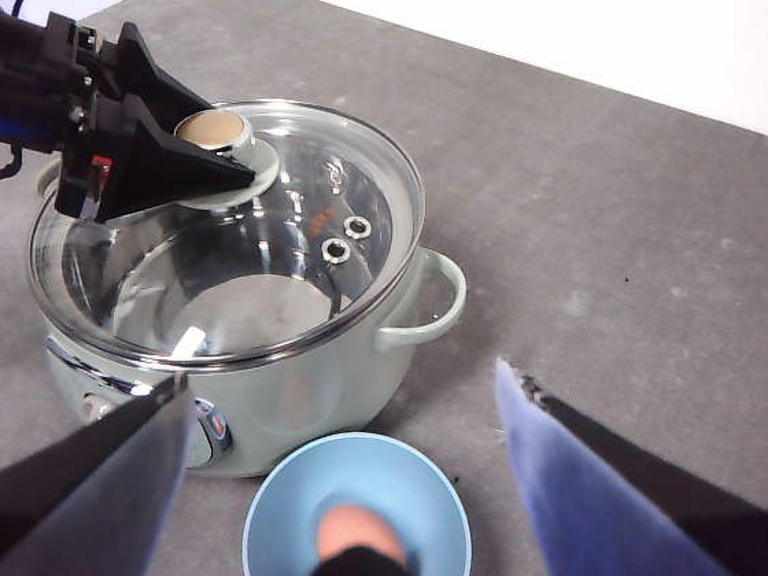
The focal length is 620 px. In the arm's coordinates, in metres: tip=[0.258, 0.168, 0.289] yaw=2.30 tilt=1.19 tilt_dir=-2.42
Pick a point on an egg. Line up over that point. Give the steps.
Egg: at (353, 527)
Spot straight below the gripper: below the picture
Offset right in the picture ~ 0.010 m
Offset up in the picture ~ 0.076 m
Picture right, in the arm's axes = (cos(yaw), sin(yaw)) = (cos(2.30), sin(2.30)) = (-0.666, 0.746)
Picture up, in the arm's axes = (-sin(yaw), cos(yaw)) = (-0.746, -0.666)
Move = offset right * picture right + offset up * picture up = 0.010 * (-0.666, 0.746) + 0.076 * (-0.746, -0.666) = (-0.063, -0.043) m
New position = tip + move = (0.258, 0.168) + (-0.063, -0.043) = (0.195, 0.125) m
Distance to move = sqrt((-0.063)**2 + (-0.043)**2) = 0.076 m
Lined up before moving (within 0.02 m)? 0.076 >= 0.02, so no
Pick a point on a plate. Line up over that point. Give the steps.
Plate: at (277, 504)
Spot straight below the gripper: below the picture
Offset right in the picture ~ -0.032 m
Offset up in the picture ~ 0.087 m
Picture right, in the arm's axes = (cos(yaw), sin(yaw)) = (cos(2.30), sin(2.30)) = (-0.666, 0.746)
Picture up, in the arm's axes = (-sin(yaw), cos(yaw)) = (-0.746, -0.666)
Move = offset right * picture right + offset up * picture up = -0.032 * (-0.666, 0.746) + 0.087 * (-0.746, -0.666) = (-0.044, -0.082) m
New position = tip + move = (0.258, 0.168) + (-0.044, -0.082) = (0.214, 0.086) m
Distance to move = sqrt((-0.044)**2 + (-0.082)**2) = 0.093 m
Lined up before moving (within 0.02 m)? 0.093 >= 0.02, so no
